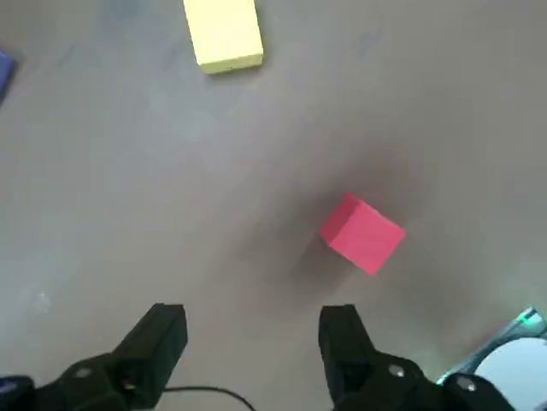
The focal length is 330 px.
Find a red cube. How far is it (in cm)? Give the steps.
Pixel: (361, 233)
Endpoints: (330, 213), (390, 255)
Apparent size = √((390 - 330)² + (255 - 213)²) = 73 px
Actual size ≈ 8.2 cm
Distance from the camera = focal length · actual size / apparent size = 330 · 8.2 / 73 = 37.1 cm
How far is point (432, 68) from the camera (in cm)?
36.9
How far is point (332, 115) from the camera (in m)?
0.37
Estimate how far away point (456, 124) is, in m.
0.39
